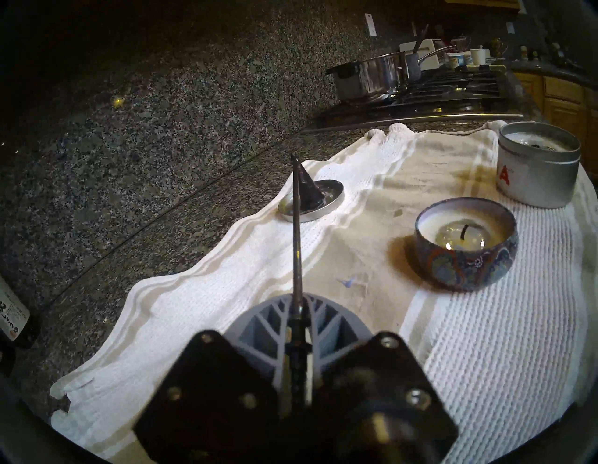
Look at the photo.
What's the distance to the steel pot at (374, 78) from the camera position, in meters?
It's 0.505 m away.

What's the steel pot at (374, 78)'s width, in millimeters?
97 mm, roughly.

